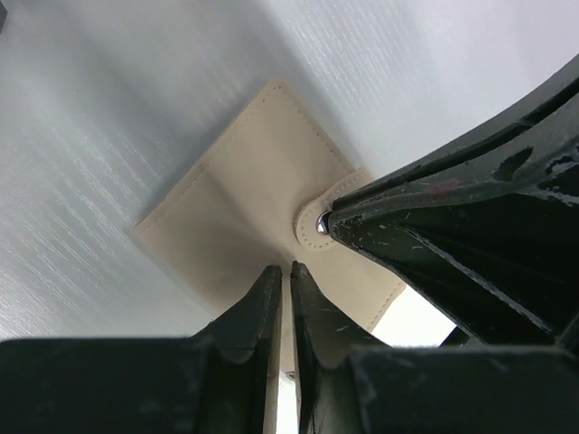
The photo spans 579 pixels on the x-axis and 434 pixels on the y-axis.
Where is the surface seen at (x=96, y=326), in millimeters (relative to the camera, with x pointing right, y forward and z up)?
(-68, 134, -39)

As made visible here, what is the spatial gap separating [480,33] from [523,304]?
15.6 cm

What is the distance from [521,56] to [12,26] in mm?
233

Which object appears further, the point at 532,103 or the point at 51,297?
the point at 51,297

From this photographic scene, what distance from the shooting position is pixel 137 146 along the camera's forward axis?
13.3 cm

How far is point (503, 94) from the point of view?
0.209 meters

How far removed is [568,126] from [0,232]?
0.495ft

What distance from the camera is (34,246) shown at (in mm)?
123

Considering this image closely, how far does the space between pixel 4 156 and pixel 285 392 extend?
139 mm

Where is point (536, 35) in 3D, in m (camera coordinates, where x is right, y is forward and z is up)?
(0.136, 0.215, 0.100)

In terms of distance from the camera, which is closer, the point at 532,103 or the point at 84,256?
the point at 532,103

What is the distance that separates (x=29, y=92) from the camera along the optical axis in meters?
0.117

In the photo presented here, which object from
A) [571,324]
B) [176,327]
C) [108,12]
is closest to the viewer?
[571,324]

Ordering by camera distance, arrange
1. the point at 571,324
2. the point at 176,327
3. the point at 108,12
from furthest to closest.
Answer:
the point at 176,327 > the point at 108,12 > the point at 571,324

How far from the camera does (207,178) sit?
0.475 ft

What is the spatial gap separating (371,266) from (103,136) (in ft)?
0.406

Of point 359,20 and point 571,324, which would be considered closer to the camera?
point 571,324

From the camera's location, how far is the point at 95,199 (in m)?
0.129

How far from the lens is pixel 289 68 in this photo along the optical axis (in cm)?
15.4

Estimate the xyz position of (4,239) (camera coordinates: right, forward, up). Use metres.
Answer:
(-0.090, 0.119, -0.007)

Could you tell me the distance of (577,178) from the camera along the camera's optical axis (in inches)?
2.77

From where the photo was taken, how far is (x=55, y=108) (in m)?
0.121

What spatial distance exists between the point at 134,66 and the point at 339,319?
4.16 inches
